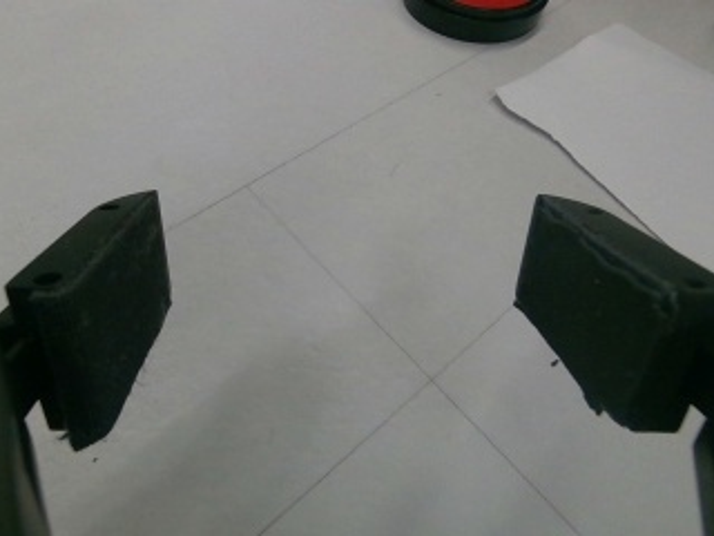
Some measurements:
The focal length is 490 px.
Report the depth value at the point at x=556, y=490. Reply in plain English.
From the lens, the point at x=556, y=490 is about 0.131 meters away.
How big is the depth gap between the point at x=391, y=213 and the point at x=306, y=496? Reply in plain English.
Along the optical axis, the point at x=391, y=213 is offset behind the point at x=306, y=496 by 0.052 meters.
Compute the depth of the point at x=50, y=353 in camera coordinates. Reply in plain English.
From where the picture was taken, the point at x=50, y=353 is about 0.065 meters away.
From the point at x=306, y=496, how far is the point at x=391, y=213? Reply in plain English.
The direct distance between the point at x=306, y=496 and the point at x=391, y=213 works out to 0.096 meters.
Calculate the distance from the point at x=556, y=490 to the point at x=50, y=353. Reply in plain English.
The straight-line distance between the point at x=556, y=490 and the point at x=50, y=353 is 0.125 meters.
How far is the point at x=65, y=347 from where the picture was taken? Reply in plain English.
The camera is separated from the point at x=65, y=347 by 0.065 meters.
